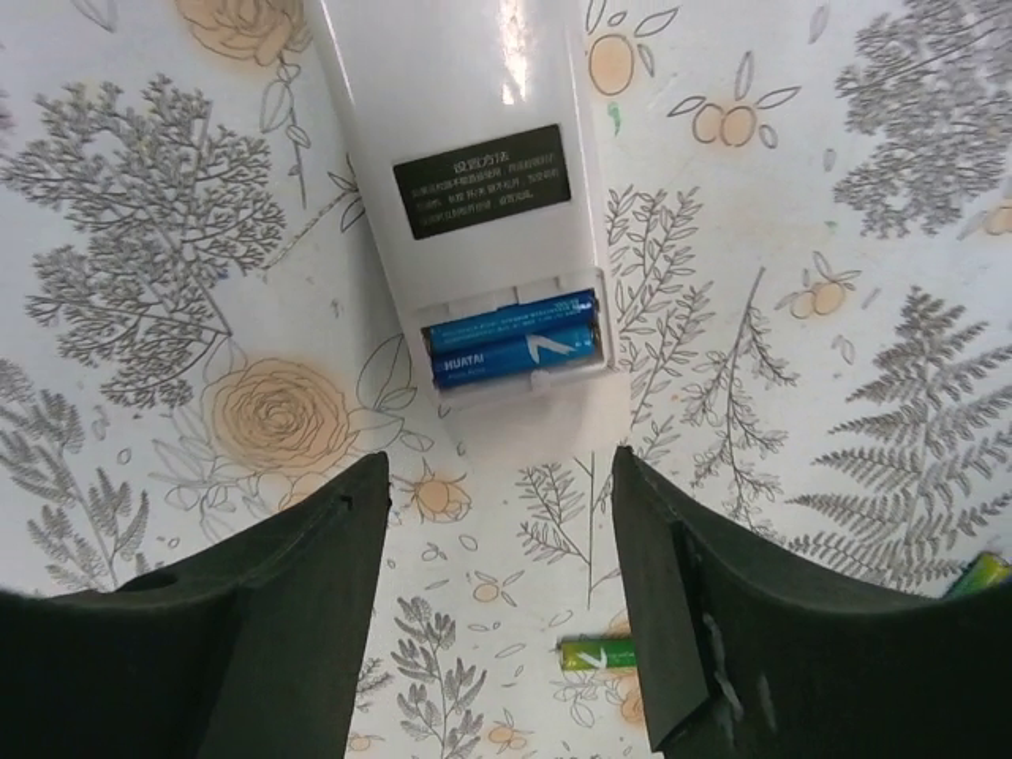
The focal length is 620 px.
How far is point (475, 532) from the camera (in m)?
0.21
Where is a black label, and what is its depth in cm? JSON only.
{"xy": [500, 177], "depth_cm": 13.6}
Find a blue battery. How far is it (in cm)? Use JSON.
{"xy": [517, 320], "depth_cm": 15.7}
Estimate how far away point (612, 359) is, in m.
0.18
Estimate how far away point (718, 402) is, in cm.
19.6
